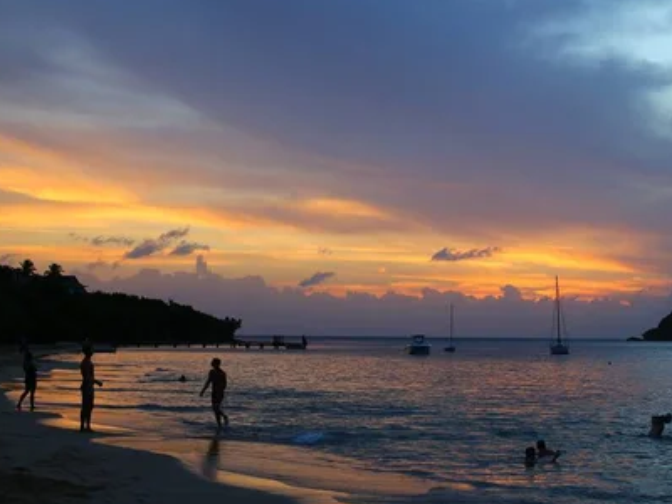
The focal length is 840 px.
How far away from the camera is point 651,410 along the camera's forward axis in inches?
1812

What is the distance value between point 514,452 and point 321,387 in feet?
118

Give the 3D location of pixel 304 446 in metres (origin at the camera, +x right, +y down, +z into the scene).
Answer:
(-0.94, 5.94, 25.88)

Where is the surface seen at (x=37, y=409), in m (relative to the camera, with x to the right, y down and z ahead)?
(-11.38, 6.01, 32.59)

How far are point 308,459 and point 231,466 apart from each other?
3.12 m

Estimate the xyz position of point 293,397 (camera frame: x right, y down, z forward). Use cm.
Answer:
(-246, 842, 4894)

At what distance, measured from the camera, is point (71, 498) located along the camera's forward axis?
13503 millimetres

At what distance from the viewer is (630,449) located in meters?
27.9

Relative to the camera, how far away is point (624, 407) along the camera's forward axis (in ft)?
158

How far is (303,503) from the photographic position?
51.1ft

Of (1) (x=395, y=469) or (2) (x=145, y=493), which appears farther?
(1) (x=395, y=469)

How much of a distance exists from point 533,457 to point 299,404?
72.9 feet

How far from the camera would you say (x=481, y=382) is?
7370 cm

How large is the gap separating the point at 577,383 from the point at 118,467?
6296 cm

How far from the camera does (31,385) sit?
31.0m

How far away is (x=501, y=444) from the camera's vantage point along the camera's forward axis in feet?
92.7

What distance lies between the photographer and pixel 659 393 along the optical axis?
62.0 m

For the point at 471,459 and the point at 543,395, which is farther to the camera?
the point at 543,395

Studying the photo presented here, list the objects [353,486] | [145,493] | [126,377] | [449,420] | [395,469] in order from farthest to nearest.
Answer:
[126,377] → [449,420] → [395,469] → [353,486] → [145,493]

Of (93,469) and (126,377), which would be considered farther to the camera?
(126,377)

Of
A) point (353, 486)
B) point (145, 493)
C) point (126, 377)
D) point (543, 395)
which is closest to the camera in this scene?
point (145, 493)

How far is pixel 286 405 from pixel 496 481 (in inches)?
897

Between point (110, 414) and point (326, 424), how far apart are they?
854 cm
